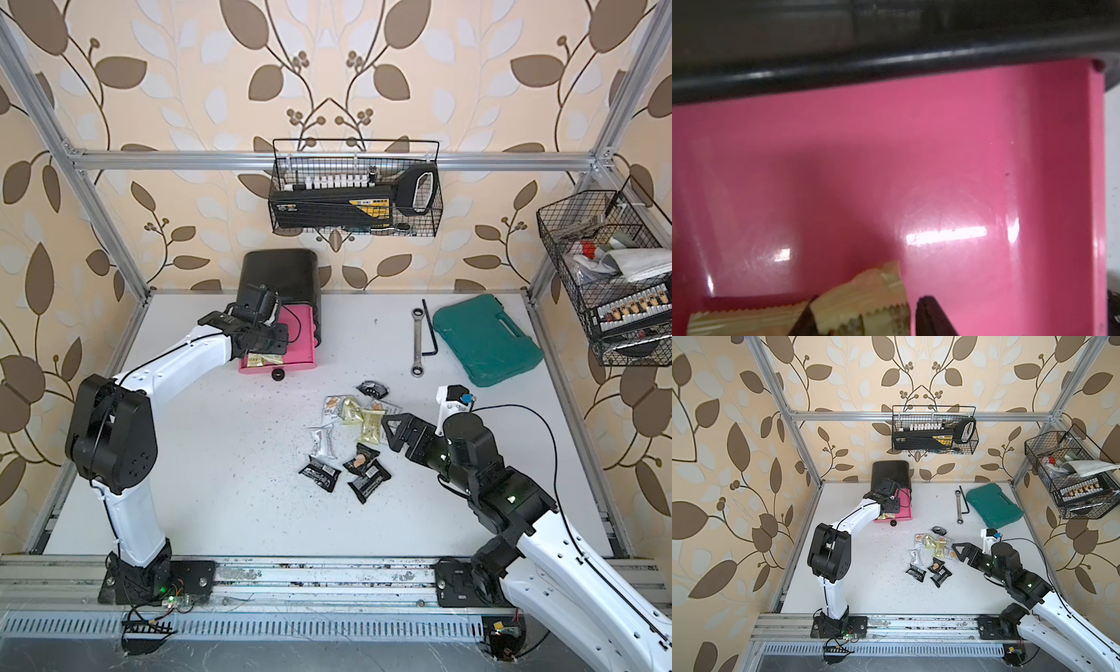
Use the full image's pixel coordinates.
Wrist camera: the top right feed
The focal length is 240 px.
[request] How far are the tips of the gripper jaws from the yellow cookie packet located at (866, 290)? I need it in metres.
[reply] 0.014 m
